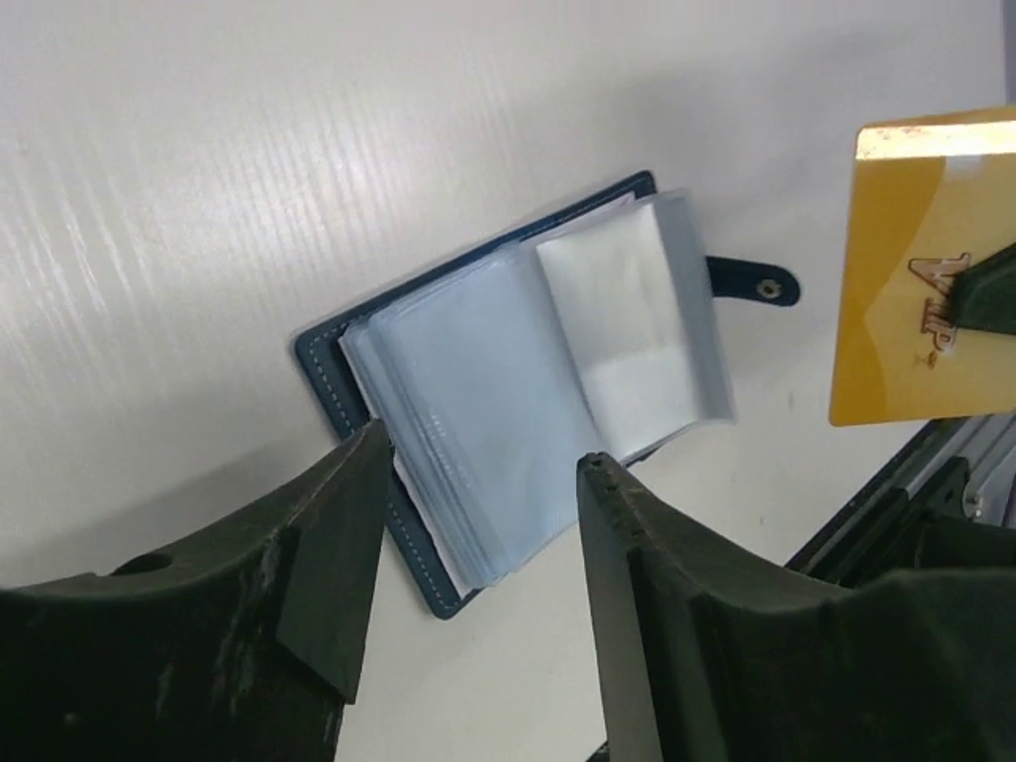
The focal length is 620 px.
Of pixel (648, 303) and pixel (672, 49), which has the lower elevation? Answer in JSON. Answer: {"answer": "pixel (672, 49)"}
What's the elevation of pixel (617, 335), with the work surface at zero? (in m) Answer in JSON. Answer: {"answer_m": 0.016}
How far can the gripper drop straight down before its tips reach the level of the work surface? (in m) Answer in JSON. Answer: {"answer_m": 0.055}
